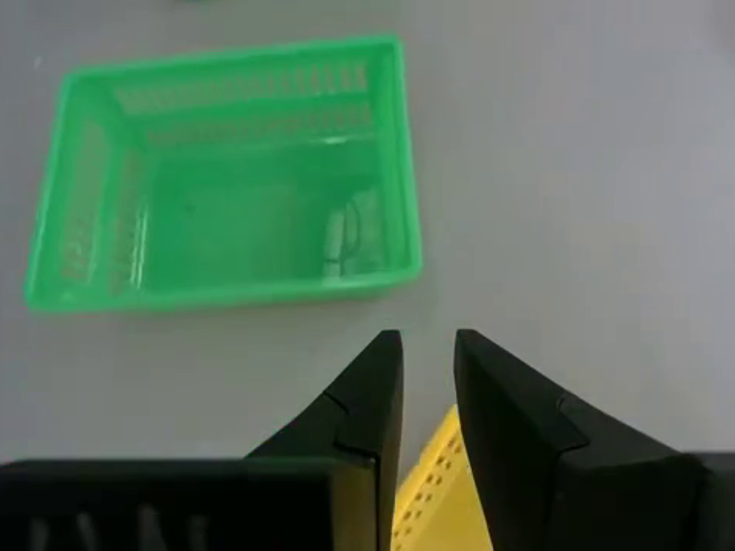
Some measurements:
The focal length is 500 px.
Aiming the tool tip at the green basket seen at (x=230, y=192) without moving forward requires 0.10 metres left and 0.00 metres up.
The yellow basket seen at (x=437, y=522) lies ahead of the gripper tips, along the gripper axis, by 0.06 metres.
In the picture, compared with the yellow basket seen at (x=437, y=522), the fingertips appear higher.
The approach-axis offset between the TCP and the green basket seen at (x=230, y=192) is 0.16 metres.
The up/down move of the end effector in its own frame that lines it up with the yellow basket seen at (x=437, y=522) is 0.11 metres down.
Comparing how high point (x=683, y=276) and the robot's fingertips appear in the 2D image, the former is higher.
